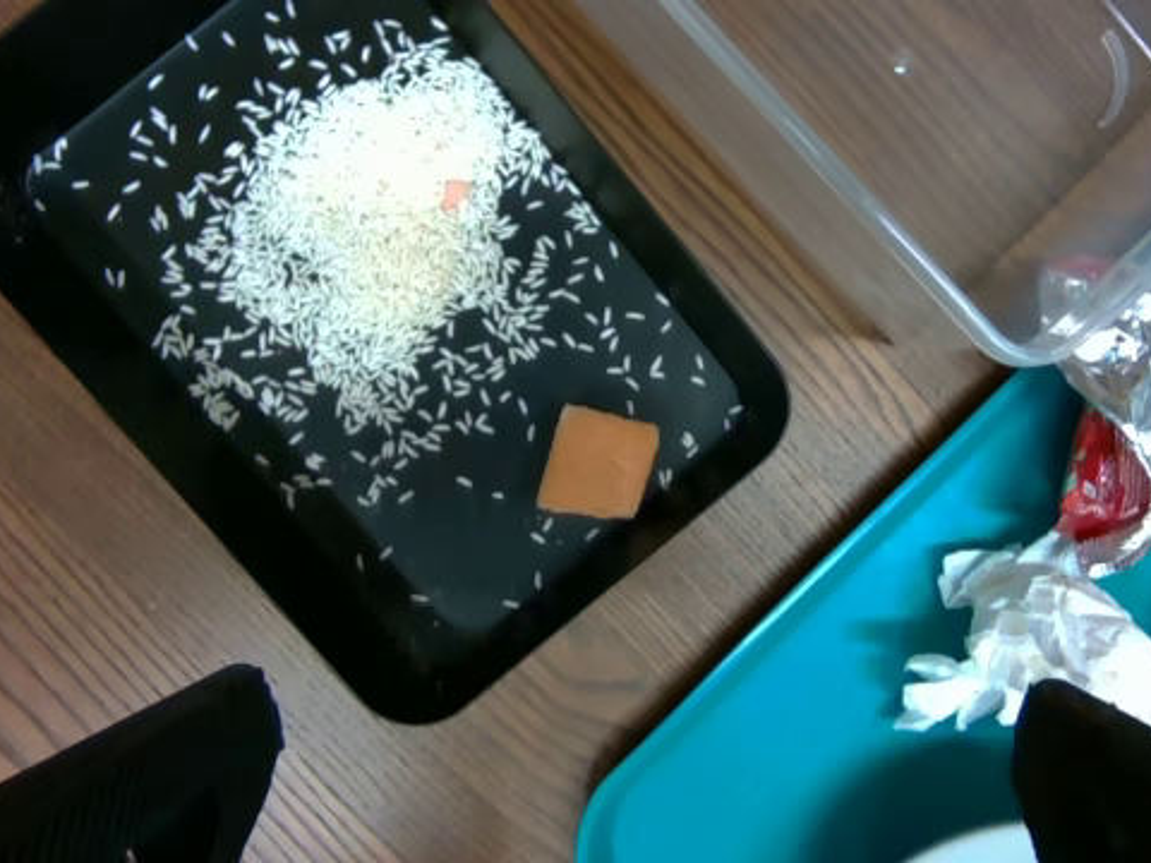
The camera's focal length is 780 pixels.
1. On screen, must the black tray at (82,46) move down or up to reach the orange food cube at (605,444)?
down
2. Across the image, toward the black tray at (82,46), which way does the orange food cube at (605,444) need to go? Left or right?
left
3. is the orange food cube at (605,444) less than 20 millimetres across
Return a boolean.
false
